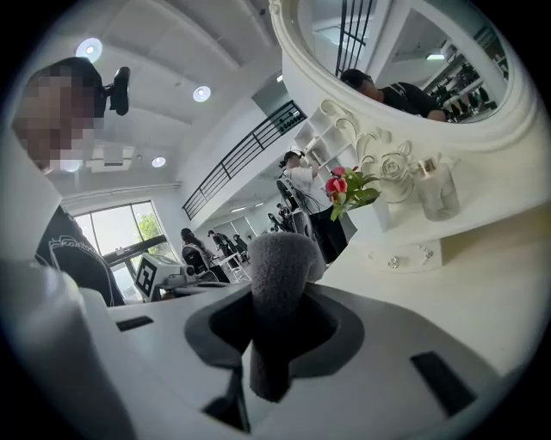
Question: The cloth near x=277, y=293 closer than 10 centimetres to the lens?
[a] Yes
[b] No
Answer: a

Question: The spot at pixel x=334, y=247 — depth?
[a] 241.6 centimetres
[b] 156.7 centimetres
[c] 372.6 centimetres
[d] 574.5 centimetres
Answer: b

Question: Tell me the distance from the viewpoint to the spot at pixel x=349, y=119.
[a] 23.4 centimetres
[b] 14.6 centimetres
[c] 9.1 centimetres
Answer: a

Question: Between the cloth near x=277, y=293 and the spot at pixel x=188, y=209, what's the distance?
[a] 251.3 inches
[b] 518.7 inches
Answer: a

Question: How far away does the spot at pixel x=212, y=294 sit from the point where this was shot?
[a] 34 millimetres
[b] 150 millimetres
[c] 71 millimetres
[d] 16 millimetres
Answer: c

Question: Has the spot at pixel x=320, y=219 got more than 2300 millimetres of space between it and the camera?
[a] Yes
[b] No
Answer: b

